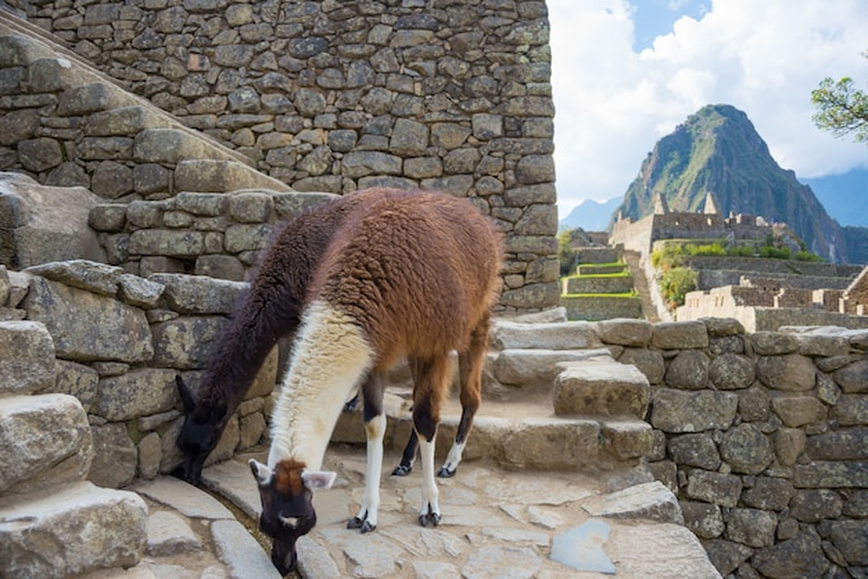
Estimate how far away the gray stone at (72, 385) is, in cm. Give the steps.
Endpoints: (55, 378), (97, 392)
Actual span ≈ 19.9 cm
Apparent span = √((97 - 55)² + (392 - 378)²) = 44 px
Focal length ≈ 610 px
Distance = focal length × actual span / apparent span = 610 × 19.9 / 44 = 275.9 cm
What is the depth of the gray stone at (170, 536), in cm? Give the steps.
Endpoints: (146, 543), (202, 543)
Actual span ≈ 21.8 cm
Apparent span = 202 - 146 = 56 px
Distance = focal length × actual span / apparent span = 610 × 21.8 / 56 = 237.5 cm
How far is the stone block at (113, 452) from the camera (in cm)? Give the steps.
Endpoints: (112, 423), (113, 488)
Actual span ≈ 30.5 cm
Apparent span = √((113 - 112)² + (488 - 423)²) = 65 px
Distance = focal length × actual span / apparent span = 610 × 30.5 / 65 = 286.2 cm
